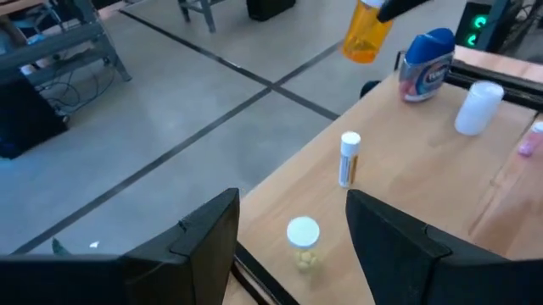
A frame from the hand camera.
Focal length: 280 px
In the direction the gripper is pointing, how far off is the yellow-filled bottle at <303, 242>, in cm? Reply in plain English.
The yellow-filled bottle at <303, 242>: 8.3 cm.

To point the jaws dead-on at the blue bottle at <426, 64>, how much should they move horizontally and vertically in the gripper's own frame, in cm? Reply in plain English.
Go 18.9 cm right and 4.4 cm up.

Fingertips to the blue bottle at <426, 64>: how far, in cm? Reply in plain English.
About 34.0 cm from the blue bottle at <426, 64>.

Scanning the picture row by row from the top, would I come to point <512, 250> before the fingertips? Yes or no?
No.

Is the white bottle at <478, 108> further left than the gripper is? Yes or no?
no

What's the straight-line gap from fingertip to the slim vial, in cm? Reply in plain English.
The slim vial is 18.4 cm away.

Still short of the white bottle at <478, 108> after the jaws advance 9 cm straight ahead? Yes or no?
yes

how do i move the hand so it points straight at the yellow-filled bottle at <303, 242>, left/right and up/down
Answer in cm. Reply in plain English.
1.3 cm right and 8.3 cm down.

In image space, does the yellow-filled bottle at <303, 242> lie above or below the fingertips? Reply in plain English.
In the image, the yellow-filled bottle at <303, 242> is below the fingertips.

